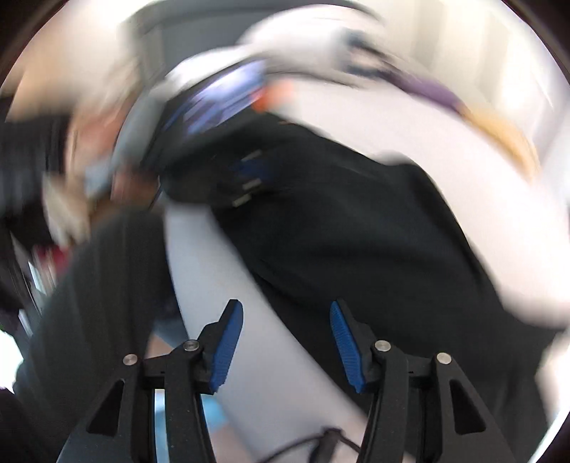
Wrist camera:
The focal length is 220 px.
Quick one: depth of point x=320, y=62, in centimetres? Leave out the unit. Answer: 54.1
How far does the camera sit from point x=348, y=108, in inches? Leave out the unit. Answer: 19.6
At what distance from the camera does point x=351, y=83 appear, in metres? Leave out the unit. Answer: 0.630
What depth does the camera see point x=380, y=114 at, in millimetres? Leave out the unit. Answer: 485
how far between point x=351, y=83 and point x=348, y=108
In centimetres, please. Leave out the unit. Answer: 27.6
